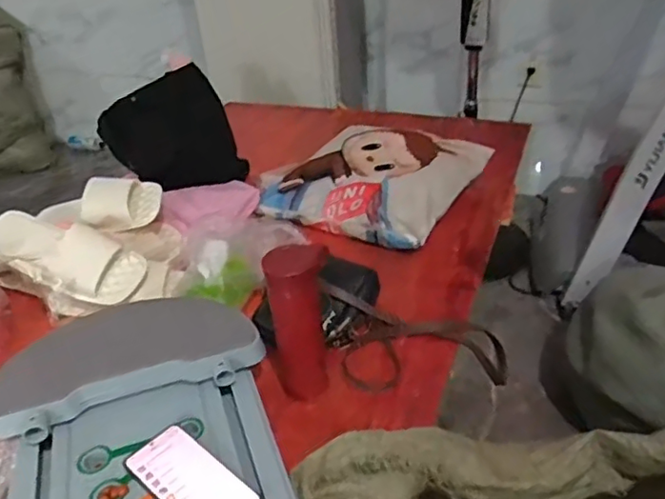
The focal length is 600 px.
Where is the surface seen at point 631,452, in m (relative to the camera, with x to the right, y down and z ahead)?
(0.408, 0.278, 0.823)

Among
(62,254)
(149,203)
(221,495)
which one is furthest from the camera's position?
(149,203)

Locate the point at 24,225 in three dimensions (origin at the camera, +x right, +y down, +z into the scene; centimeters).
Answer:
(-55.0, -4.3, 107.3)

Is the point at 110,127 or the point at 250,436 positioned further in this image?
the point at 110,127

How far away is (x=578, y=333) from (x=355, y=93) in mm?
1609

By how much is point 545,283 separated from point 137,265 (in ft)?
5.638

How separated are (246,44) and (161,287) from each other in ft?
4.752

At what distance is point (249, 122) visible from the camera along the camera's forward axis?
6.504 ft

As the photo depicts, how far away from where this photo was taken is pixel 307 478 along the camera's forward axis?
0.742 m

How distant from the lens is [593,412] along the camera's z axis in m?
1.533

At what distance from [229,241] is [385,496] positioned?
0.533 meters

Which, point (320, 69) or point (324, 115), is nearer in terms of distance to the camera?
point (324, 115)

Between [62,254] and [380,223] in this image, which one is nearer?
[62,254]

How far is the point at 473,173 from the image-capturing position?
57.44 inches

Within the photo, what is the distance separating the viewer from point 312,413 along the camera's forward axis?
0.864m

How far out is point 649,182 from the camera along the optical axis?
2.068 meters

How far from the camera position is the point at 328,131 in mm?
1868

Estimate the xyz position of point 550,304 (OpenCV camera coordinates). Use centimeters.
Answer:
(84.1, 21.2, 232.4)

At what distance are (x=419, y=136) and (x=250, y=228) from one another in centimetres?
53.8

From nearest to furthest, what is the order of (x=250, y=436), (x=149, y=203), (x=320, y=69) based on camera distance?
(x=250, y=436)
(x=149, y=203)
(x=320, y=69)

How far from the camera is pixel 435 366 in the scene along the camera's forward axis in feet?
2.974

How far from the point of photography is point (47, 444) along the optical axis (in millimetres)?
752

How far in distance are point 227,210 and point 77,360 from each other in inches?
20.92
